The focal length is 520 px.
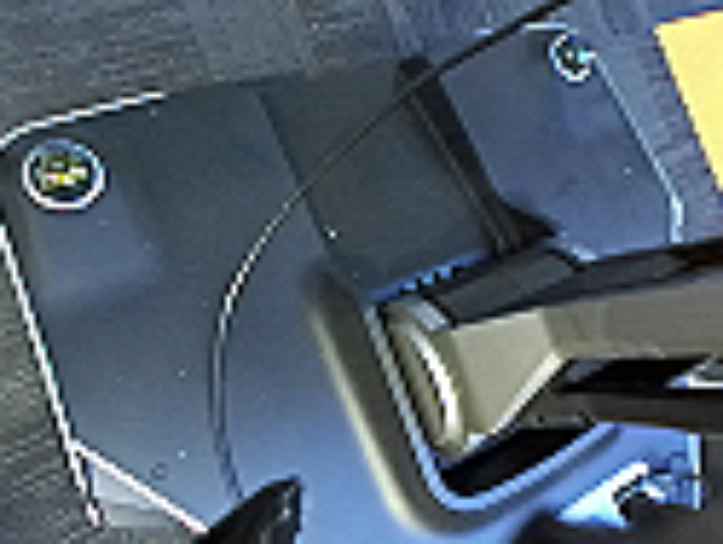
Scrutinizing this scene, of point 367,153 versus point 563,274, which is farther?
point 367,153

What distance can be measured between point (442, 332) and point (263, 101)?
29.3cm

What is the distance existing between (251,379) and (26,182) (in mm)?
222

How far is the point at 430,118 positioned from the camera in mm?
564

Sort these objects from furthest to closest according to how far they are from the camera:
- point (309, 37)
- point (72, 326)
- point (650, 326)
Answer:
1. point (309, 37)
2. point (72, 326)
3. point (650, 326)

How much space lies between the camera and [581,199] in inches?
21.89

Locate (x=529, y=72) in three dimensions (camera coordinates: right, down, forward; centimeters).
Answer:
(18.9, -22.4, 58.8)

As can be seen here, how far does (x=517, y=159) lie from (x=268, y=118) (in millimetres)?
260

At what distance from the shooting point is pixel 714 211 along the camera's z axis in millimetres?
1076

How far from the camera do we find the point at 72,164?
39.7cm

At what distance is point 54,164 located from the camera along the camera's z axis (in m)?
0.393

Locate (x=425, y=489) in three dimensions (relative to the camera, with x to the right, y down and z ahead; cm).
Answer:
(4.9, 16.7, 39.3)

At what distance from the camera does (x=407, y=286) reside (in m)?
0.484

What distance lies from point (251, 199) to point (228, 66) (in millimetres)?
398

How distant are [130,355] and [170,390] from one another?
0.039m

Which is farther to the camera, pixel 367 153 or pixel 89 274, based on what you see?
pixel 367 153

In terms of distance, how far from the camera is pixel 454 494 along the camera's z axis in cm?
39.6

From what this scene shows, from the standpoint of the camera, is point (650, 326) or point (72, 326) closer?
point (650, 326)

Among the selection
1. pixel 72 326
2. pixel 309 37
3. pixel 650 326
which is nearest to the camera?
pixel 650 326

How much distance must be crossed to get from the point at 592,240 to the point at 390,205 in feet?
0.717

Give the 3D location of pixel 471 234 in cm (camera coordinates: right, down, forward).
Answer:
(11.2, -3.8, 52.8)

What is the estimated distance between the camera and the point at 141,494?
1.193ft

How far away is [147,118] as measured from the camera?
435 mm
